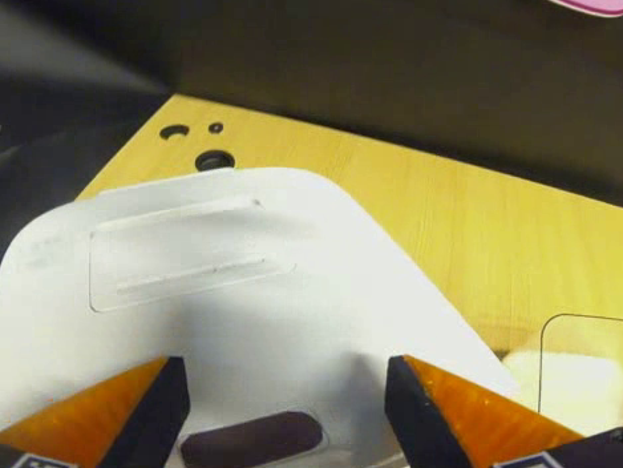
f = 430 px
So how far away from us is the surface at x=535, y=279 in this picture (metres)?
0.537 metres
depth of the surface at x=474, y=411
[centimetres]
11.5 centimetres
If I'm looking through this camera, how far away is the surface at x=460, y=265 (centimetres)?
54.4 centimetres
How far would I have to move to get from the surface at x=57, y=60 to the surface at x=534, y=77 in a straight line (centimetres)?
70.3 centimetres
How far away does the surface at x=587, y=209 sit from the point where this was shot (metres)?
0.632 metres
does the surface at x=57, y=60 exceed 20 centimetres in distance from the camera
yes
